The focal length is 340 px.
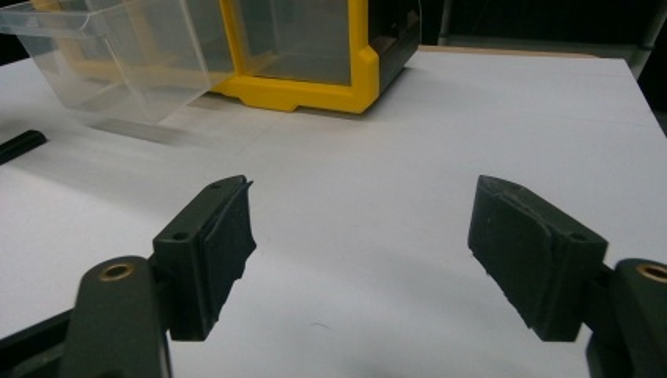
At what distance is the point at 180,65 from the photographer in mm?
261

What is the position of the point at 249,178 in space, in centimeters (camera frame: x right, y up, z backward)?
(-5.6, 0.7, -23.0)

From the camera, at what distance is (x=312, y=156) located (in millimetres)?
246

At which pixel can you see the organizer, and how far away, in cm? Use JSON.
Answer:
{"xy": [315, 87], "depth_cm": 28.5}

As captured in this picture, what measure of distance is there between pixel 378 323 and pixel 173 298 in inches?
3.72

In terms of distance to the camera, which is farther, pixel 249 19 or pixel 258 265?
pixel 249 19

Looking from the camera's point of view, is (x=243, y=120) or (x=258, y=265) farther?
(x=243, y=120)

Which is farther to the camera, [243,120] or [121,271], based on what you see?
[243,120]

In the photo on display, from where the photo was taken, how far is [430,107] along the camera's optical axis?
29.4 centimetres

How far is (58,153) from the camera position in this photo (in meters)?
0.273

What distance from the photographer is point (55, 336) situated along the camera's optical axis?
59 millimetres

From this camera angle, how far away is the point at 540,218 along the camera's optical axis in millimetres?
76

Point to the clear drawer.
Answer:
(118, 54)

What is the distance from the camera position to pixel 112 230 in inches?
7.77

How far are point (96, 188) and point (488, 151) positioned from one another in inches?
10.65

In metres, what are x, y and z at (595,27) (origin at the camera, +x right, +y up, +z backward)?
(0.931, 0.571, -1.203)

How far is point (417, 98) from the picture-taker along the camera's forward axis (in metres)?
0.311

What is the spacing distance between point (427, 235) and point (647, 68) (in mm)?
1563

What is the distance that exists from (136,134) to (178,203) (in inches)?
4.69
